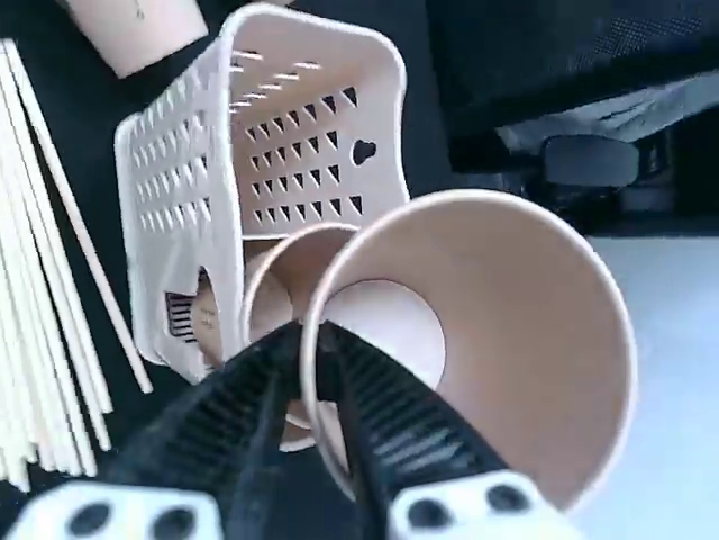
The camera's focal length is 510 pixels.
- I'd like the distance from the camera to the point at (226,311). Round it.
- 18 centimetres
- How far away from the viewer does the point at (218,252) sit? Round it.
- 18 centimetres
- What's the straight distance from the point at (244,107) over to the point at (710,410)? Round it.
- 103 centimetres
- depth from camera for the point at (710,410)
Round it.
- 92 centimetres
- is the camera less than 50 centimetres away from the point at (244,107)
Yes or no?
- yes
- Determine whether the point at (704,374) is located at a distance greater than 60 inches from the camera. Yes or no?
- no
